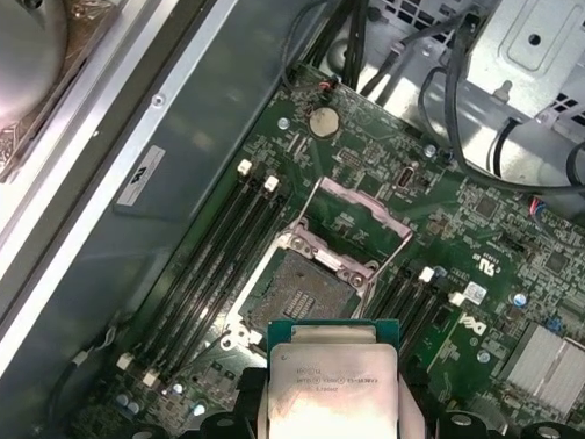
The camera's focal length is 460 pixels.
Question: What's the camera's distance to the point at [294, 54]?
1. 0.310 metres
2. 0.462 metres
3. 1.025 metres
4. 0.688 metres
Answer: 1.

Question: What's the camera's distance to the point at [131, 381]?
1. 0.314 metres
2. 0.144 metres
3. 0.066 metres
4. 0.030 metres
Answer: 1.

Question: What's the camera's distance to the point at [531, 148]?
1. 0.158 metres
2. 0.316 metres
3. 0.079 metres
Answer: 2.

